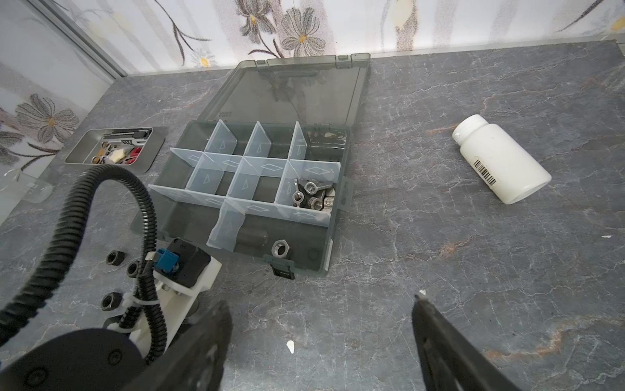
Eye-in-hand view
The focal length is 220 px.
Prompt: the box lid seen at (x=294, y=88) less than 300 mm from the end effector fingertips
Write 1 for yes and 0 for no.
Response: 0

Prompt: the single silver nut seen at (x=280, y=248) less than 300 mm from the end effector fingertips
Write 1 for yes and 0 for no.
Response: 1

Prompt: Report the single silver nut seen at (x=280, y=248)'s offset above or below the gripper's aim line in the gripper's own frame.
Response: down 115 mm

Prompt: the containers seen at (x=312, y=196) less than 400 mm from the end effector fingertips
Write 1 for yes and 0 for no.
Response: 1

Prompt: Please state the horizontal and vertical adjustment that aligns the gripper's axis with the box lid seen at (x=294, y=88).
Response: left 52 mm, then up 60 mm

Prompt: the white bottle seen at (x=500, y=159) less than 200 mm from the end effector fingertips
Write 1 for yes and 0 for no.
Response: 0

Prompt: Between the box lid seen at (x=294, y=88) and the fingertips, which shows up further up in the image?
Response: the box lid seen at (x=294, y=88)

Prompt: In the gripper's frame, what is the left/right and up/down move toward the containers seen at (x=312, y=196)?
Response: left 9 mm, then down 63 mm

